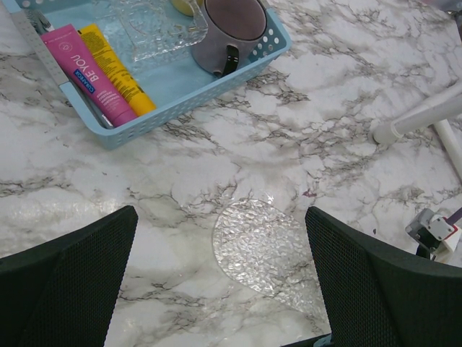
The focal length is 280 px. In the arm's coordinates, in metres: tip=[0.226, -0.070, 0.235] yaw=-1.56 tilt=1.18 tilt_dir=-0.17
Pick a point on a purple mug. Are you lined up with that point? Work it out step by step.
Purple mug: at (236, 22)
Going straight down, the gripper lands at: (158, 237)
Error right in the picture ≈ 0.066 m
Error up in the picture ≈ 0.264 m
Picture right, in the arm's axes = (cos(yaw), sin(yaw)) = (cos(-1.56), sin(-1.56)) = (0.011, -1.000)
Picture up, in the arm's axes = (-sin(yaw), cos(yaw)) = (1.000, 0.011)
Move = error right × picture right + error up × picture up = 0.066 × (0.011, -1.000) + 0.264 × (1.000, 0.011) = (0.265, -0.063) m
Target = tip + move = (0.226, -0.070) + (0.265, -0.063) = (0.491, -0.133) m
Length of the move = √(0.265² + (-0.063)²) = 0.272 m
Lined up (within 0.02 m)? 0.272 ≥ 0.02, so no
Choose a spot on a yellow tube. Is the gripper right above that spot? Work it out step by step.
Yellow tube: at (106, 59)
Going straight down, the gripper lands at: (158, 237)
Error right in the picture ≈ -0.083 m
Error up in the picture ≈ 0.214 m
Picture right, in the arm's axes = (cos(yaw), sin(yaw)) = (cos(-1.56), sin(-1.56)) = (0.011, -1.000)
Picture up, in the arm's axes = (-sin(yaw), cos(yaw)) = (1.000, 0.011)
Move = error right × picture right + error up × picture up = -0.083 × (0.011, -1.000) + 0.214 × (1.000, 0.011) = (0.213, 0.085) m
Target = tip + move = (0.226, -0.070) + (0.213, 0.085) = (0.439, 0.015) m
Length of the move = √(0.213² + 0.085²) = 0.229 m
Lined up (within 0.02 m)? 0.229 ≥ 0.02, so no
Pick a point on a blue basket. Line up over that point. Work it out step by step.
Blue basket: at (178, 86)
Going straight down, the gripper lands at: (158, 237)
Error right in the picture ≈ 0.013 m
Error up in the picture ≈ 0.211 m
Picture right, in the arm's axes = (cos(yaw), sin(yaw)) = (cos(-1.56), sin(-1.56)) = (0.011, -1.000)
Picture up, in the arm's axes = (-sin(yaw), cos(yaw)) = (1.000, 0.011)
Move = error right × picture right + error up × picture up = 0.013 × (0.011, -1.000) + 0.211 × (1.000, 0.011) = (0.211, -0.011) m
Target = tip + move = (0.226, -0.070) + (0.211, -0.011) = (0.437, -0.081) m
Length of the move = √(0.211² + (-0.011)²) = 0.211 m
Lined up before the move (within 0.02 m)? 0.211 ≥ 0.02, so no
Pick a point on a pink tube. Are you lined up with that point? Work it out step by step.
Pink tube: at (63, 41)
Going straight down, the gripper lands at: (158, 237)
Error right in the picture ≈ -0.131 m
Error up in the picture ≈ 0.220 m
Picture right, in the arm's axes = (cos(yaw), sin(yaw)) = (cos(-1.56), sin(-1.56)) = (0.011, -1.000)
Picture up, in the arm's axes = (-sin(yaw), cos(yaw)) = (1.000, 0.011)
Move = error right × picture right + error up × picture up = -0.131 × (0.011, -1.000) + 0.220 × (1.000, 0.011) = (0.219, 0.133) m
Target = tip + move = (0.226, -0.070) + (0.219, 0.133) = (0.445, 0.063) m
Length of the move = √(0.219² + 0.133²) = 0.256 m
Lined up (within 0.02 m)? 0.256 ≥ 0.02, so no
